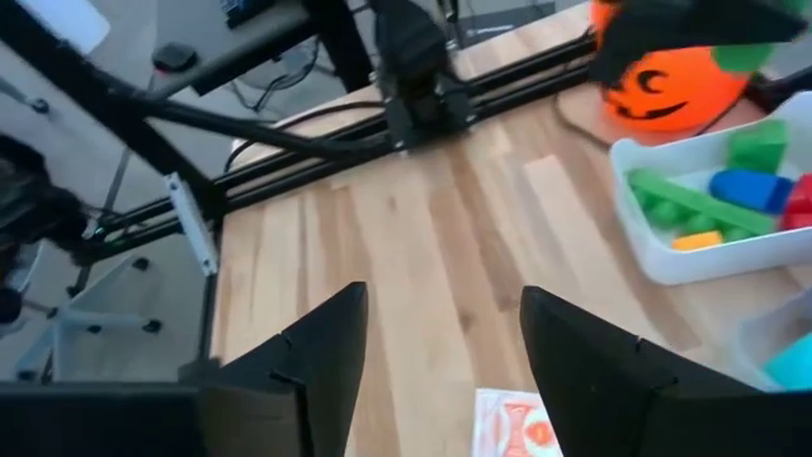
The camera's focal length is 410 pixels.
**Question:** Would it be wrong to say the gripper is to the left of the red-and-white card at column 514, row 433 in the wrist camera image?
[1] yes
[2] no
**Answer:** [2]

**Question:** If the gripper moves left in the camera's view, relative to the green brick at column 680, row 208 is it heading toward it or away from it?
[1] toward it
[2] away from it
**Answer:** [2]

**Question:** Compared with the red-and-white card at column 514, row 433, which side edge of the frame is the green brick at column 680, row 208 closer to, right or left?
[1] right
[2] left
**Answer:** [1]

